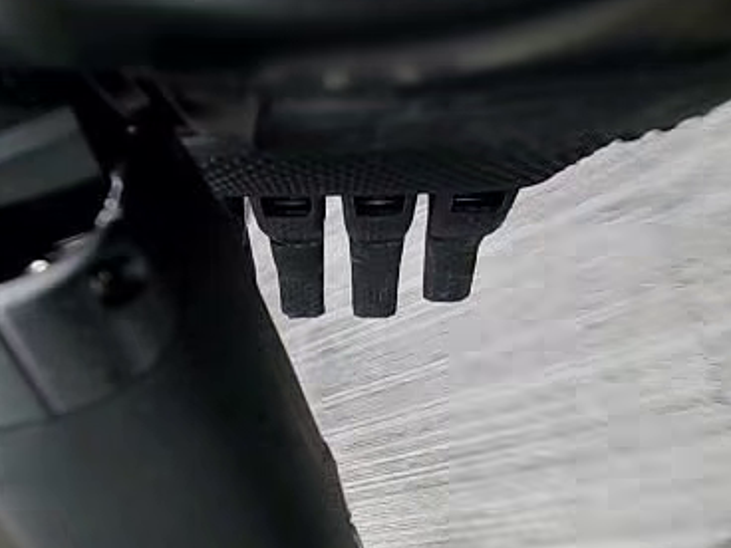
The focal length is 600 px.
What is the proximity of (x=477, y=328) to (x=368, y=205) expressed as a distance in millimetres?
560

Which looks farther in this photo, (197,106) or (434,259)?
(434,259)

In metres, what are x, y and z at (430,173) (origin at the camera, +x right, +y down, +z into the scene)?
(0.009, -0.015, 0.093)

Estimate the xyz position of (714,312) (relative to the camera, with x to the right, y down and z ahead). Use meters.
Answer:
(0.309, 0.037, 0.549)

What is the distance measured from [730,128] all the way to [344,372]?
18.49 inches

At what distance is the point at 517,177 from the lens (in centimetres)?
9.6

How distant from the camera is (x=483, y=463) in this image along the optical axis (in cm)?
62.4

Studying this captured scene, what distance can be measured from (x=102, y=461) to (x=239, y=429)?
1.2 centimetres

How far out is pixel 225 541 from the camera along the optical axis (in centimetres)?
5.7

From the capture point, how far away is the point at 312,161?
8.1cm

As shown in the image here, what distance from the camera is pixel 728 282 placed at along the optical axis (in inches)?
21.67

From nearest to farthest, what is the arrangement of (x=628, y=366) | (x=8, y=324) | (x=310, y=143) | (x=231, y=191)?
(x=8, y=324)
(x=310, y=143)
(x=231, y=191)
(x=628, y=366)

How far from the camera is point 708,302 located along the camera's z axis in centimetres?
55.4

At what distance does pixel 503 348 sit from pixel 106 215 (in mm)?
627

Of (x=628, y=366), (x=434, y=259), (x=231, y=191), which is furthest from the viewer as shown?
(x=628, y=366)

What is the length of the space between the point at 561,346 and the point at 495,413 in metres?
0.097

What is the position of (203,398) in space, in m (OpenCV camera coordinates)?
(-0.015, 0.011, 0.052)

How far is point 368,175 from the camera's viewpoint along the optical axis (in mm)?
92

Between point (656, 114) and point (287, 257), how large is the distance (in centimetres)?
9.9

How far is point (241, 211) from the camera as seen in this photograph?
0.099 m

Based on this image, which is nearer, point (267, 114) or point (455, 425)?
point (267, 114)

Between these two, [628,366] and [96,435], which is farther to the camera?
[628,366]

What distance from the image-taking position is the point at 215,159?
3.05 inches
